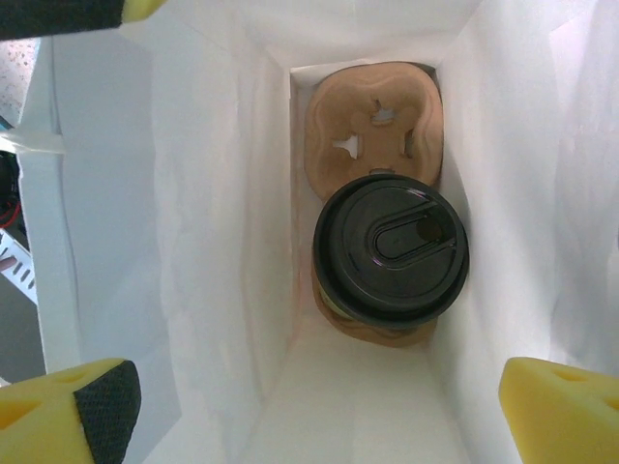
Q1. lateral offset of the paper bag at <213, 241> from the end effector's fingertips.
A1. Left: 4.8 centimetres.

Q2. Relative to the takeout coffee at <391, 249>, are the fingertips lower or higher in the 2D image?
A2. Lower.

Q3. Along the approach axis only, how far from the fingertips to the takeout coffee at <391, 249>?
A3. 10.9 centimetres.

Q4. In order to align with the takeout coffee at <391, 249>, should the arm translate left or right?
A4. Right.

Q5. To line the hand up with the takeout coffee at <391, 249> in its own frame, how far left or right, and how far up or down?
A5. Right: 4.1 centimetres and down: 2.3 centimetres.

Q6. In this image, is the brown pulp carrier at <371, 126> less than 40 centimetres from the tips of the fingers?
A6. Yes.

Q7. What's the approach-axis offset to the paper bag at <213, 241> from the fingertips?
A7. 9.1 centimetres.

